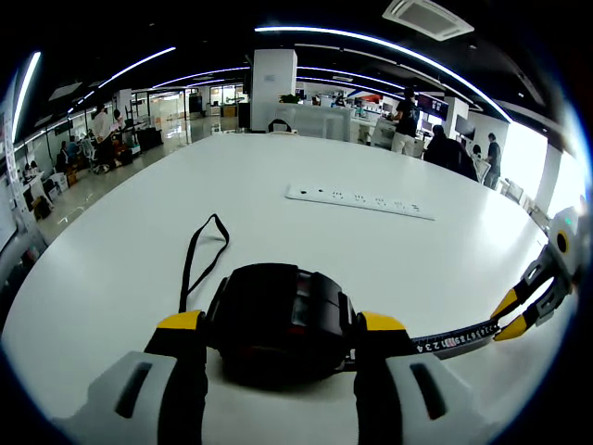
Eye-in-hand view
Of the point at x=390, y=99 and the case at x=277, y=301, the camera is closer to the case at x=277, y=301.
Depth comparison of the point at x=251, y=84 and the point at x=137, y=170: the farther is the point at x=251, y=84.
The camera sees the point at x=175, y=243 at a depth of 0.22 metres.
